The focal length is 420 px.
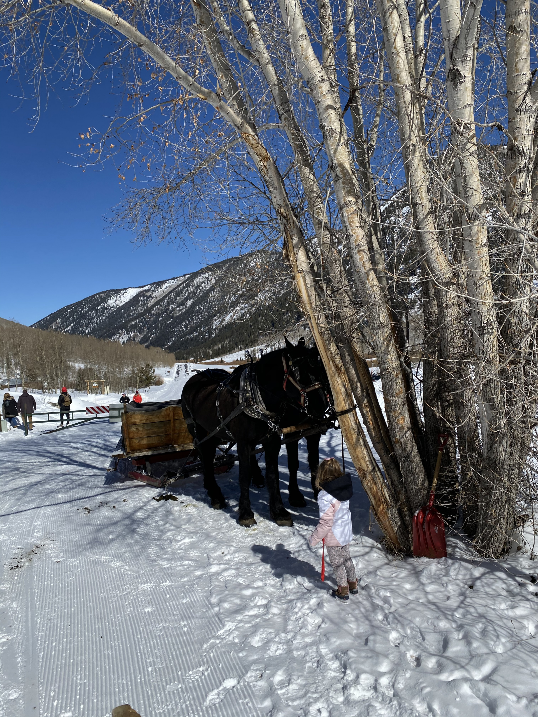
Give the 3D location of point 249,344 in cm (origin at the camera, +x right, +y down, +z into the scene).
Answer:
(-36, -25, 785)

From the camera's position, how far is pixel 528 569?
11.3 feet

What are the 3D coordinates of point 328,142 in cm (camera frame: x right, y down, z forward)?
(57, -207, 405)

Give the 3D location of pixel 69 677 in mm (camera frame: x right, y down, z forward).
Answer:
(-1235, 1977, 2621)

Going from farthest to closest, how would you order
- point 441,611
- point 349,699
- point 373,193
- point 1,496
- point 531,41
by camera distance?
point 1,496, point 373,193, point 531,41, point 441,611, point 349,699

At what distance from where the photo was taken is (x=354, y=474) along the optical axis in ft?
22.3

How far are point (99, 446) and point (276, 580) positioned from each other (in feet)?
29.1

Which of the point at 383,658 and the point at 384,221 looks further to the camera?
the point at 384,221

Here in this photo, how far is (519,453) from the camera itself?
3.42 metres

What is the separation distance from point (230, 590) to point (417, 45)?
6277 mm

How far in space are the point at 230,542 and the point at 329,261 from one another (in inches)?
125

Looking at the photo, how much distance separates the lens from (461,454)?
12.7ft

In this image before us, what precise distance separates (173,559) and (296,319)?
10.2 ft

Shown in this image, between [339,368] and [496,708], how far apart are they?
9.09 ft

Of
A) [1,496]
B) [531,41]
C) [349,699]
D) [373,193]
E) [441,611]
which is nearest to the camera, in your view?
[349,699]

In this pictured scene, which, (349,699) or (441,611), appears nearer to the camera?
(349,699)

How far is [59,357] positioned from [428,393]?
272 ft

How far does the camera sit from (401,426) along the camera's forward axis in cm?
403

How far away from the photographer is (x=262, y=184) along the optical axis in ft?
16.7

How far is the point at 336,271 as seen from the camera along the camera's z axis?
14.5 ft

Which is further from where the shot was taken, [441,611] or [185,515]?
[185,515]

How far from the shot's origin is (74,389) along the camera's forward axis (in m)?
75.2

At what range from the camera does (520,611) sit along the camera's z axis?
117 inches
